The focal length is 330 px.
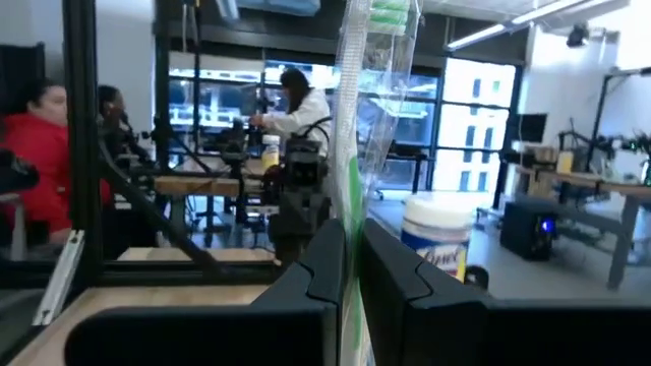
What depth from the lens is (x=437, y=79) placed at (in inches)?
192.49

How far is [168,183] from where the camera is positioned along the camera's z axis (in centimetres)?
155.4

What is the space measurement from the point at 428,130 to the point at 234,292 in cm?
484.8

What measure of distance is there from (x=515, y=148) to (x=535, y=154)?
24.6 cm

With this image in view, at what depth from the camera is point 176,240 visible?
23.64 inches

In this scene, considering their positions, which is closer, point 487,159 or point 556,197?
point 556,197

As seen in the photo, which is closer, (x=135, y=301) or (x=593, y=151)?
(x=135, y=301)

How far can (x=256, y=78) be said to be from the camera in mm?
4382

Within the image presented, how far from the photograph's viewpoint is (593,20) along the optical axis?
4.391m

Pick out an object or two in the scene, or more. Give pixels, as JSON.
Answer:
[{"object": "wrapped toothbrush", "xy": [358, 121]}]

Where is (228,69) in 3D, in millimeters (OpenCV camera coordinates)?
(-1249, -1443, 4317)

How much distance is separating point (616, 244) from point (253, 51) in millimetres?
4314

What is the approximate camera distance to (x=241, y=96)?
4377mm

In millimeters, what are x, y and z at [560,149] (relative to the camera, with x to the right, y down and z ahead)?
(2442, -307, 3367)

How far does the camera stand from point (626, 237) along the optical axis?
252.6 cm

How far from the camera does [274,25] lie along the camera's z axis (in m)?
4.371

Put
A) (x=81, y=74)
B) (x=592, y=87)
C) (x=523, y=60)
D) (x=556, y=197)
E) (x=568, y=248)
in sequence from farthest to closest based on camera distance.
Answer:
1. (x=523, y=60)
2. (x=592, y=87)
3. (x=556, y=197)
4. (x=568, y=248)
5. (x=81, y=74)

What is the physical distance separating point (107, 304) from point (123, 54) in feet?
10.084
